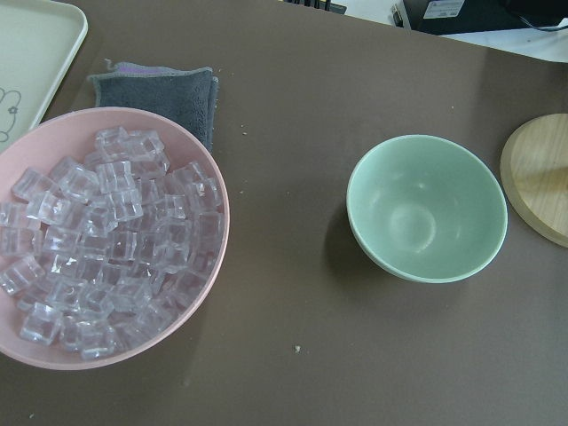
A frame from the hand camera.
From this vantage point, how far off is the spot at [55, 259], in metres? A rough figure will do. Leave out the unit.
0.34

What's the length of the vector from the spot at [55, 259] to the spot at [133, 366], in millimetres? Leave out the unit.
111

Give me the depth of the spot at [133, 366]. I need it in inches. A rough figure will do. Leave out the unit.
14

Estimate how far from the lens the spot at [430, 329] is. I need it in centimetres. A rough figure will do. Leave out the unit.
36

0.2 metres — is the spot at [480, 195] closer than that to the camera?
No.

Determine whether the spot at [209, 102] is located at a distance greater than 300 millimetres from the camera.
Yes.

